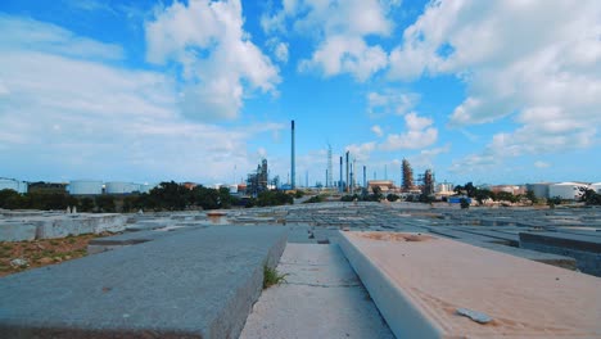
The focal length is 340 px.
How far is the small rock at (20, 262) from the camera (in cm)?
668.4
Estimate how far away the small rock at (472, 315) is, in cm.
164.6
